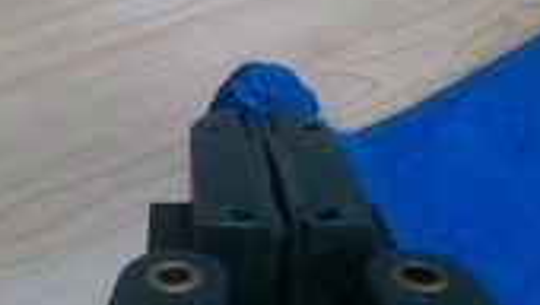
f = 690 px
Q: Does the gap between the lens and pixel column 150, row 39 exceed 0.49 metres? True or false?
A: False.
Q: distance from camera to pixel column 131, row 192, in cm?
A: 21.0 centimetres.
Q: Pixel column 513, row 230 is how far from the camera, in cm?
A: 23.7 centimetres.
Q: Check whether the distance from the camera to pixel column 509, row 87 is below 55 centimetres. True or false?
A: True.
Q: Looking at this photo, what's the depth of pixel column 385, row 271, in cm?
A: 7.6 centimetres.
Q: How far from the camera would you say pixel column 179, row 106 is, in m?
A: 0.230 metres.
